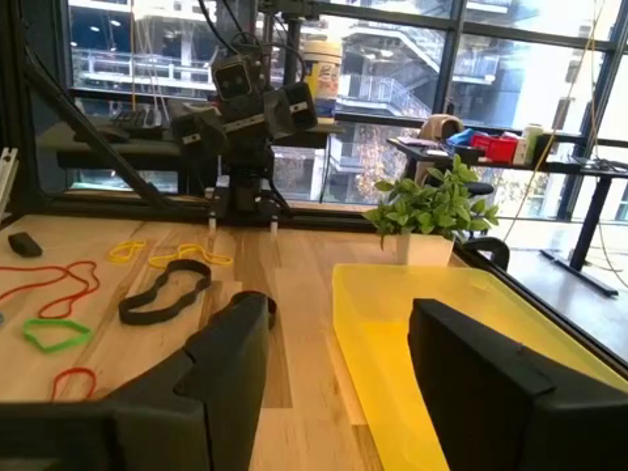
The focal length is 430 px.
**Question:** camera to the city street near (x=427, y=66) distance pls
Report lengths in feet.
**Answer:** I'd say 10.6 feet.

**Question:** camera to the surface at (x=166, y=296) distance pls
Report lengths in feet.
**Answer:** I'd say 1.6 feet.

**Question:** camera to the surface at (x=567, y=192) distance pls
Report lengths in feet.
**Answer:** I'd say 11.8 feet.

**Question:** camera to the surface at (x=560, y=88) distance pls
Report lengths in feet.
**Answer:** I'd say 11.4 feet.

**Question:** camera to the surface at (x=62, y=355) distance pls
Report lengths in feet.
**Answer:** I'd say 1.2 feet.

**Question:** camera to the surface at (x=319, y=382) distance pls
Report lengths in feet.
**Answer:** I'd say 1.2 feet.

